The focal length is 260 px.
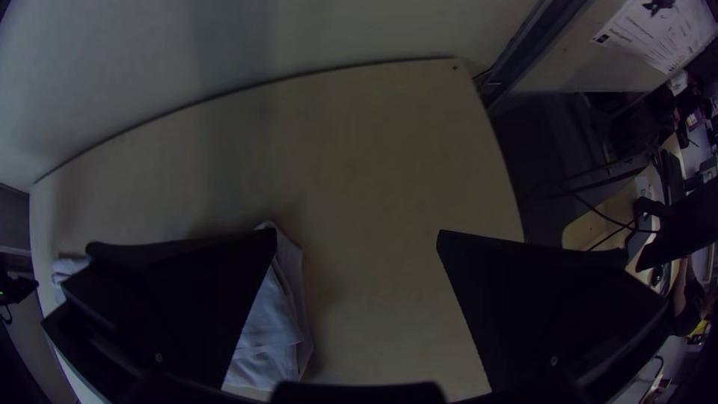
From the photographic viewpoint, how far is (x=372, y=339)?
260mm

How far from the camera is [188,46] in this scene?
0.238m

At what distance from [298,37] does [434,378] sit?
48.0 cm

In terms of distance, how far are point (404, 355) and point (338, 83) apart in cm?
37.2

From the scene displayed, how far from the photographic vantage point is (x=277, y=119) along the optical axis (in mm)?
324

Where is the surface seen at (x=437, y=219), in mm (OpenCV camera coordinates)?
(98, 60, 301)

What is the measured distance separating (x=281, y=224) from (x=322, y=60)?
229 millimetres

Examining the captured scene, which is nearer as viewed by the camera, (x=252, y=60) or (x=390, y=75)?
(x=252, y=60)

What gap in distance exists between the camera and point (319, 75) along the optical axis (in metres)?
0.344

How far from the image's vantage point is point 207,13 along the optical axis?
0.675 ft

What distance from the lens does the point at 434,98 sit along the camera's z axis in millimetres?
344

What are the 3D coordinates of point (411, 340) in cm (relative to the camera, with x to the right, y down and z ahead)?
(6.6, 20.9, 26.1)

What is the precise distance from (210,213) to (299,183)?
12.6 cm

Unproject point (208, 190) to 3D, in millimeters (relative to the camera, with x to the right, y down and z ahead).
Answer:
(-195, 26, 295)

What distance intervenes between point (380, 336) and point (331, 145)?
0.801ft

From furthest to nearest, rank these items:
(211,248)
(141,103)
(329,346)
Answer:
(141,103) > (329,346) > (211,248)

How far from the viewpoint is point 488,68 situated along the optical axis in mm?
434

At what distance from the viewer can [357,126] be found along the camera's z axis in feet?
1.071

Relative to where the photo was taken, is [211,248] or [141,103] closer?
[211,248]

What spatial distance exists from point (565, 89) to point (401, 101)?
61.6 centimetres

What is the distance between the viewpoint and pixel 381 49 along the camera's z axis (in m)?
0.341

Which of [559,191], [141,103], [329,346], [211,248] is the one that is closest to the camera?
[211,248]

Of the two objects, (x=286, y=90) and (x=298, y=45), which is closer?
(x=298, y=45)
